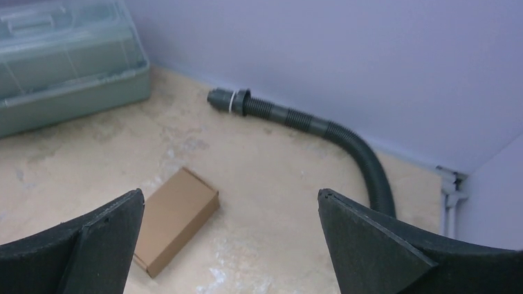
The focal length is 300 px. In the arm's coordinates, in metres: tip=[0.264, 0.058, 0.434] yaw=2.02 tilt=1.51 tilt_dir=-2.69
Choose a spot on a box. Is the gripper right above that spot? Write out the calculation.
Box: pixel (181, 205)
Where the gripper would land: below the picture
Error right in the picture ≈ -0.084 m
Error up in the picture ≈ 0.174 m
Picture right, in the arm's axes = (cos(yaw), sin(yaw)) = (cos(2.02), sin(2.02)) = (-0.434, 0.901)
Picture up, in the arm's axes = (-sin(yaw), cos(yaw)) = (-0.901, -0.434)
Move = error right × picture right + error up × picture up = -0.084 × (-0.434, 0.901) + 0.174 × (-0.901, -0.434) = (-0.120, -0.151) m
New position = tip + move = (0.264, 0.058) + (-0.120, -0.151) = (0.144, -0.093) m
Distance to move = √((-0.120)² + (-0.151)²) = 0.193 m
Lined up (within 0.02 m)? 0.193 ≥ 0.02, so no
